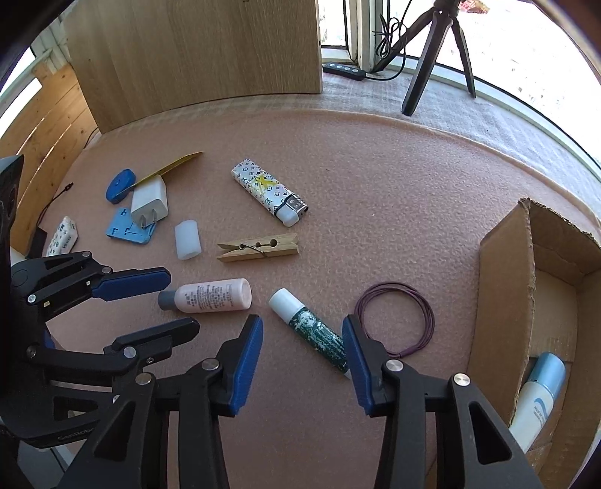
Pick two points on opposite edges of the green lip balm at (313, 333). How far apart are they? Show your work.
Actual size ≈ 1.4 cm
Opposite edges: (307, 341), (323, 323)
Size in the image = √((323 − 307)² + (341 − 323)²) = 24 px
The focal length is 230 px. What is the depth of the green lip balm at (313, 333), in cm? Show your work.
Depth = focal length × actual size / size in the image = 230 × 1.4 / 24 = 13.4 cm
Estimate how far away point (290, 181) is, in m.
0.187
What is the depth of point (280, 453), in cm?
11.2
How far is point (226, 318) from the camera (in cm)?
15.1
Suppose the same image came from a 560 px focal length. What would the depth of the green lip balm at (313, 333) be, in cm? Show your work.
Depth = focal length × actual size / size in the image = 560 × 1.4 / 24 = 32.7 cm
